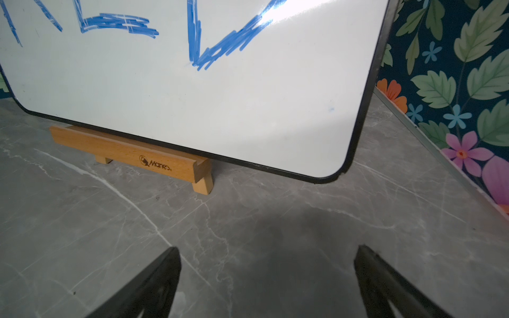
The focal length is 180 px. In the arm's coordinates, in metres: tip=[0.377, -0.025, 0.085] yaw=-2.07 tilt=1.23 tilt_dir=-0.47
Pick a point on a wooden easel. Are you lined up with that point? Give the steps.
Wooden easel: at (179, 164)
Where the gripper would land if lowered straight down: (269, 286)
Gap right in the picture ≈ -0.078 m
Gap up in the picture ≈ 0.077 m
Picture right, in the arm's axes = (cos(yaw), sin(yaw)) = (cos(-2.07), sin(-2.07)) = (-0.479, -0.878)
Picture up, in the arm's axes = (-sin(yaw), cos(yaw)) = (0.878, -0.479)
Move = gap right × picture right + gap up × picture up = -0.078 × (-0.479, -0.878) + 0.077 × (0.878, -0.479) = (0.105, 0.032) m
Goal = tip + move = (0.377, -0.025) + (0.105, 0.032) = (0.482, 0.007) m
Distance to move = √(0.105² + 0.032²) = 0.110 m
Lined up (within 0.02 m)? 0.110 ≥ 0.02, so no
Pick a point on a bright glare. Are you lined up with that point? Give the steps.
Bright glare: at (292, 10)
Where the gripper would land if lowered straight down: (269, 286)
Gap right in the picture ≈ 0.023 m
Gap up in the picture ≈ 0.110 m
Picture right, in the arm's axes = (cos(yaw), sin(yaw)) = (cos(-2.07), sin(-2.07)) = (-0.479, -0.878)
Picture up, in the arm's axes = (-sin(yaw), cos(yaw)) = (0.878, -0.479)
Move = gap right × picture right + gap up × picture up = 0.023 × (-0.479, -0.878) + 0.110 × (0.878, -0.479) = (0.086, -0.073) m
Goal = tip + move = (0.377, -0.025) + (0.086, -0.073) = (0.463, -0.098) m
Distance to move = √(0.086² + (-0.073)²) = 0.113 m
Lined up (within 0.02 m)? 0.113 ≥ 0.02, so no
